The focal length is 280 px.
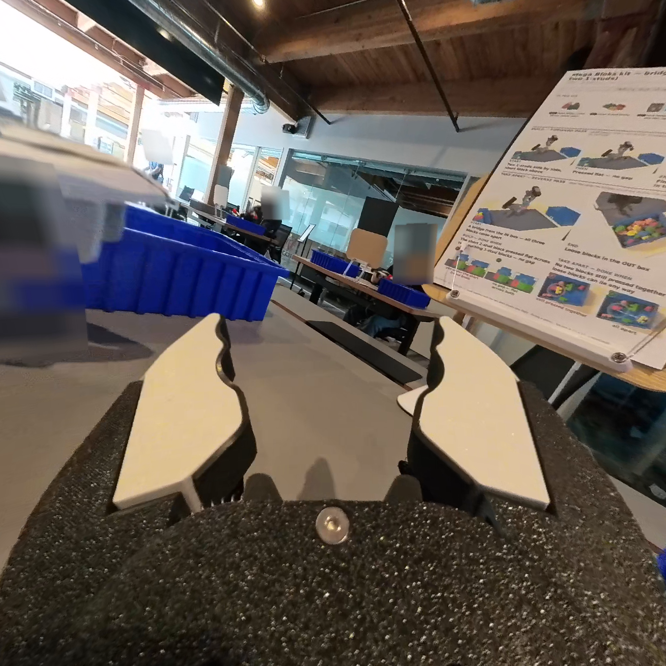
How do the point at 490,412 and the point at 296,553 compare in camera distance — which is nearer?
the point at 296,553

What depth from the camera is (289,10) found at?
3.535m

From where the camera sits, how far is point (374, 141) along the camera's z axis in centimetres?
443.5

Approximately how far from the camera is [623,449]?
2.909 metres

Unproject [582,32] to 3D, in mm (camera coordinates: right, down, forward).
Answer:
(2222, -2675, 2484)

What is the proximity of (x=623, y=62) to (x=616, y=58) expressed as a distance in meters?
0.151

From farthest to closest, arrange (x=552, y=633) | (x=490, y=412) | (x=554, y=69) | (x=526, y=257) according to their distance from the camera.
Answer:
(x=554, y=69)
(x=526, y=257)
(x=490, y=412)
(x=552, y=633)

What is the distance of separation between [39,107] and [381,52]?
5.453m

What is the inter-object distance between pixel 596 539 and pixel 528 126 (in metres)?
0.608

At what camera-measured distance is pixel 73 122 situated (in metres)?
4.860

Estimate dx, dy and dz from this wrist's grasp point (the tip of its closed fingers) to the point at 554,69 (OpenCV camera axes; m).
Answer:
(2.322, -2.751, 2.785)

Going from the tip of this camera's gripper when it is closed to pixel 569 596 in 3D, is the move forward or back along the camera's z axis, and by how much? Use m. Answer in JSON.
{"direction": "back", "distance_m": 0.101}

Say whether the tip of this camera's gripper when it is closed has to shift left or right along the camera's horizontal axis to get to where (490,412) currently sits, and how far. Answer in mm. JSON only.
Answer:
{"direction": "right", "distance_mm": 43}

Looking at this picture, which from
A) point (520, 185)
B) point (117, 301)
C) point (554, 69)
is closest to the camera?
point (117, 301)

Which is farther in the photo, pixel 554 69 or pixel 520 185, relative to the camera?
pixel 554 69

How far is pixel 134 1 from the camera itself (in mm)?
3175

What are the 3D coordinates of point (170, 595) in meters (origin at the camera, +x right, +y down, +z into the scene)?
(-0.024, 0.038, 0.041)

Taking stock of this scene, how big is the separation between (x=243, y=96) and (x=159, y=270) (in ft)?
19.255

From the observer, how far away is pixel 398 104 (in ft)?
13.360

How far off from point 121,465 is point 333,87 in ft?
20.769

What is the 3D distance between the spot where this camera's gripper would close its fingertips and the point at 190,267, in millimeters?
305

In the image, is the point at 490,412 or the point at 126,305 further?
the point at 126,305

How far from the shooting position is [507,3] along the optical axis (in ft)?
7.281

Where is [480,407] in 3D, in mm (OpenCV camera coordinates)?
(40, 20, 76)

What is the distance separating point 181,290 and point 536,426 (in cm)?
40.9

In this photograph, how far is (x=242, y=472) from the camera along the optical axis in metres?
0.072

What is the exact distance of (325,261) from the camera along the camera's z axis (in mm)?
2280
